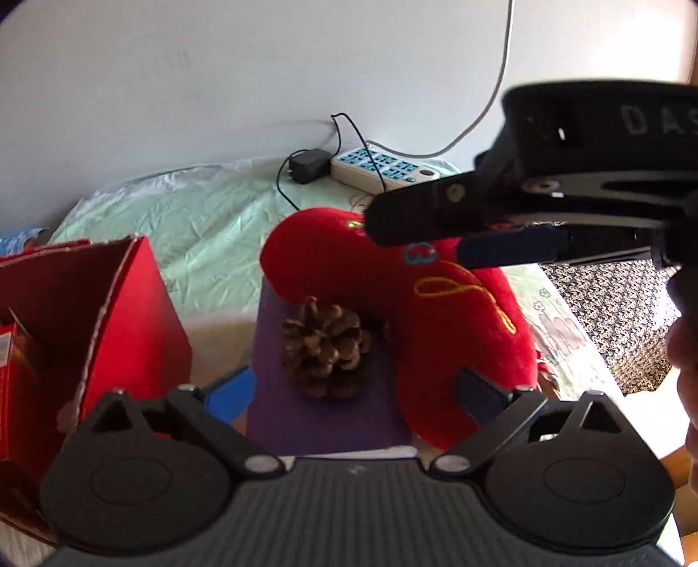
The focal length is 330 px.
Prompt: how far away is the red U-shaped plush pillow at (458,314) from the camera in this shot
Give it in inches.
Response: 6.5 in

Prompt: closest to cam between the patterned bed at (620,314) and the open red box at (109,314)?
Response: the open red box

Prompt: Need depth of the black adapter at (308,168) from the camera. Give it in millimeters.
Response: 478 mm

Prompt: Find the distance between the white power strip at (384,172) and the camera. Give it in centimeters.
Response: 46.9 cm

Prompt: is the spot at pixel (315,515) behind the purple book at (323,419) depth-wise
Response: no

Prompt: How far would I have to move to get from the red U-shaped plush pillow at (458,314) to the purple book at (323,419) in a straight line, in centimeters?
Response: 9.4 cm

